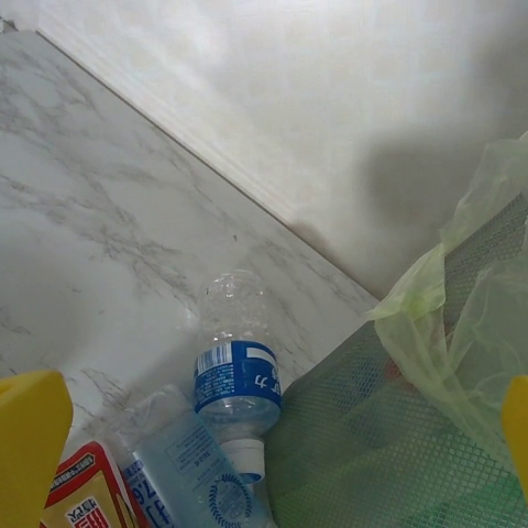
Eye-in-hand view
Input: To separate the blue-labelled bottle at x=237, y=385 from the red packet at x=90, y=495 by inserting the gripper between them, on which side of the red packet at x=90, y=495 does it enter in the image, left or right?
Output: right
Input: Lowering the maximum range of a depth filter until one of the red packet at x=90, y=495 or the blue-labelled bottle at x=237, y=385 is dropped, which goes first?
Output: the blue-labelled bottle
Input: Shifting the gripper to the camera's left: is that moving closer to the red packet at x=90, y=495?
Output: yes
